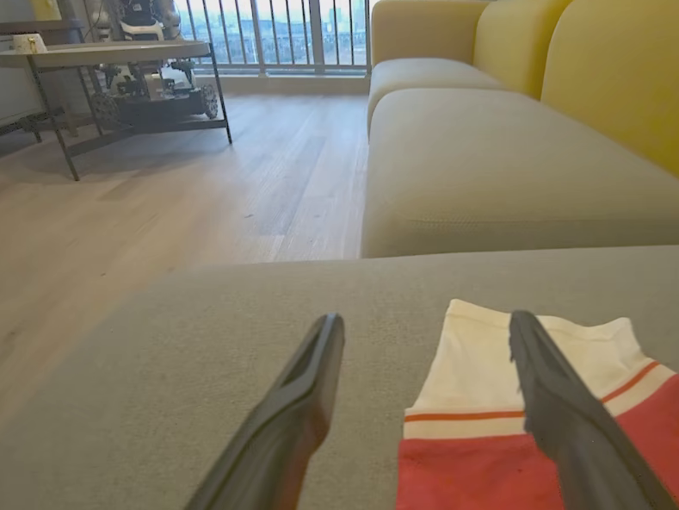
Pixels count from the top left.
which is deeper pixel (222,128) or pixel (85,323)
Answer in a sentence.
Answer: For pixel (222,128) versus pixel (85,323), the deeper object is pixel (222,128).
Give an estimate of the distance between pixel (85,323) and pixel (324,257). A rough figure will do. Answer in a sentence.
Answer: A string stretched from pixel (85,323) to pixel (324,257) would measure 58 centimetres.
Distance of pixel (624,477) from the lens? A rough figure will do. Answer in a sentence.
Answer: Measured from the camera, pixel (624,477) is 5 centimetres away.
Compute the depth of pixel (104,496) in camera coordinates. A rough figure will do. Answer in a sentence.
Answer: The range from the camera to pixel (104,496) is 23 centimetres.
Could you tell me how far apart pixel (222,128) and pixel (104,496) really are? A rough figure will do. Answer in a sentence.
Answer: A string stretched from pixel (222,128) to pixel (104,496) would measure 262 centimetres.
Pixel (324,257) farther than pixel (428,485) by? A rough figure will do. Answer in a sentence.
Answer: From the camera, pixel (324,257) is more distant than pixel (428,485) by 105 centimetres.
